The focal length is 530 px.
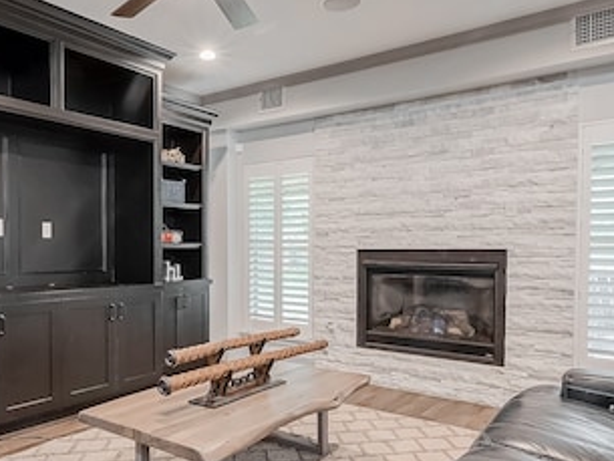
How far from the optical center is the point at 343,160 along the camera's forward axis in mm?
4849

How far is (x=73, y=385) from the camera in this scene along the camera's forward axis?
334 cm

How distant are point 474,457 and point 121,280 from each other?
3099 millimetres

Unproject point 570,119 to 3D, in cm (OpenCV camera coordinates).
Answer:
(172, -75, 407)

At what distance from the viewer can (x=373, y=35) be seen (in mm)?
4104

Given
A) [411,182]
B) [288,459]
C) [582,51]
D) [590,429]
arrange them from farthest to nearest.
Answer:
[411,182], [582,51], [288,459], [590,429]

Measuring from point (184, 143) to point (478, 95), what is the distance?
8.43ft

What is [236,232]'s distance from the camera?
5.57 m

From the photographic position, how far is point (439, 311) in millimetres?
4628

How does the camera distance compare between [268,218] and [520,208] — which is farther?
[268,218]

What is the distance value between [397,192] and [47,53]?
114 inches

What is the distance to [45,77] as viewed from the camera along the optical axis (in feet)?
10.7

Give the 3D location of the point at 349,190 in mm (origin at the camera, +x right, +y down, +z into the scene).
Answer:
(318, -351, 4822)

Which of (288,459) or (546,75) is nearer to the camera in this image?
(288,459)

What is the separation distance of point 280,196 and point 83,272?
207cm

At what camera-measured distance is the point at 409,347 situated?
182 inches

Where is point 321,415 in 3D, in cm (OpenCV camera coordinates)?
(5, 99, 294)

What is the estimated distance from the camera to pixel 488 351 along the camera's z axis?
4.35 meters

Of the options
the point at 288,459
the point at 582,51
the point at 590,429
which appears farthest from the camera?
the point at 582,51

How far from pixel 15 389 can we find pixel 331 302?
278 cm

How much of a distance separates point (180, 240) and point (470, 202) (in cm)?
244

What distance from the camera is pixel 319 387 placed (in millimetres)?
2821

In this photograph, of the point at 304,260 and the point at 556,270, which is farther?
the point at 304,260
